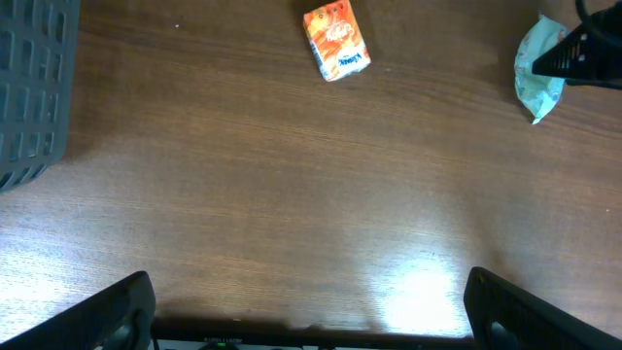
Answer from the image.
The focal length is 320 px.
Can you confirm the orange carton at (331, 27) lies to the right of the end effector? yes
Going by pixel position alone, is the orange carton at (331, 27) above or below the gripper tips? above
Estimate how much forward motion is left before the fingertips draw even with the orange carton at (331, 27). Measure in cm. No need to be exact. 30
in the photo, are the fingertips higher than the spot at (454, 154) no
